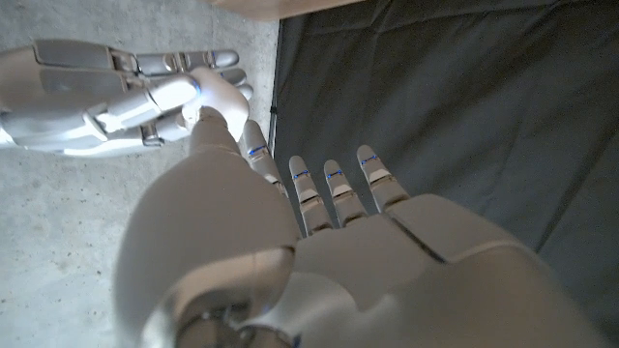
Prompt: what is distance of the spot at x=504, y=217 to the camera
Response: 15.8 inches

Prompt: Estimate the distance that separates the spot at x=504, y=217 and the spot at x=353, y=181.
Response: 12.7 inches

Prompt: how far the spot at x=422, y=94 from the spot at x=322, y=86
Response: 11.2 inches

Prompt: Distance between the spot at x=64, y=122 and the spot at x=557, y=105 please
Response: 22.8 inches

